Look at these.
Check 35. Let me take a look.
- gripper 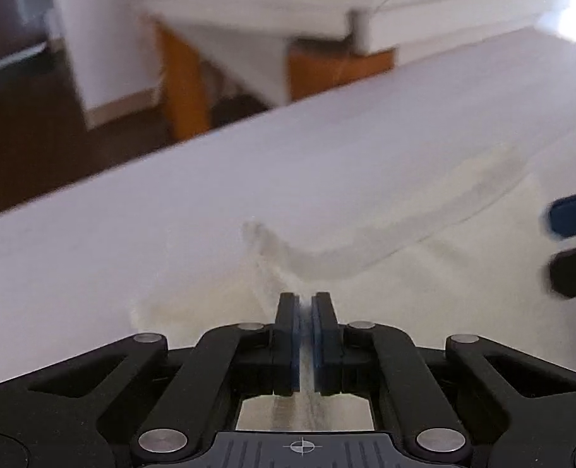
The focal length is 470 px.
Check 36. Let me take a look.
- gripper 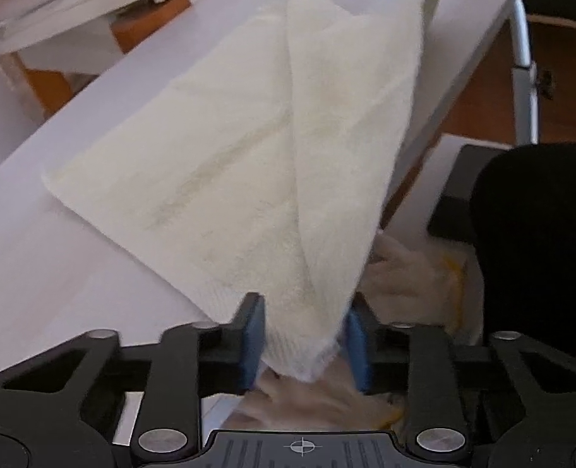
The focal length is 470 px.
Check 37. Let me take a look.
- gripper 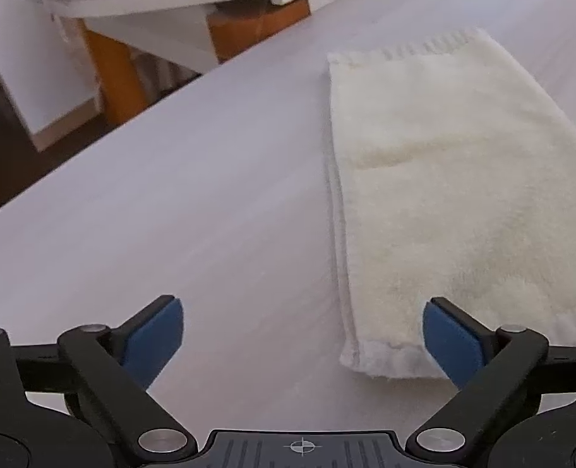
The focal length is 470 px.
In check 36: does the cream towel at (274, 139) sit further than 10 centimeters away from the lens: Yes
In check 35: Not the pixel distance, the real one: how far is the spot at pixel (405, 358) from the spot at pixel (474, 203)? About 20 centimeters, straight-line.
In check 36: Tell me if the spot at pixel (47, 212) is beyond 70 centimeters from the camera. No
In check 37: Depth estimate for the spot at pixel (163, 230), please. Estimated at 27 centimeters.
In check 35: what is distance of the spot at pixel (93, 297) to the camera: Looks like 25 centimeters.
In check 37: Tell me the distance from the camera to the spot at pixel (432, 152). Somewhere near 26 centimeters.
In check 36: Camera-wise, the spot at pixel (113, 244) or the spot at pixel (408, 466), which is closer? The nearer one is the spot at pixel (408, 466).
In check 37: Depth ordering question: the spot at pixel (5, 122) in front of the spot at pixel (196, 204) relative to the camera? No
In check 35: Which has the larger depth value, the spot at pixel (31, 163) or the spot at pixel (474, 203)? The spot at pixel (31, 163) sits farther back.
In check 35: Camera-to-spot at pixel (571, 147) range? Maybe 31 centimeters.
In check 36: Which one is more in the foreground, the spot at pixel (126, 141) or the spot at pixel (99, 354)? The spot at pixel (99, 354).
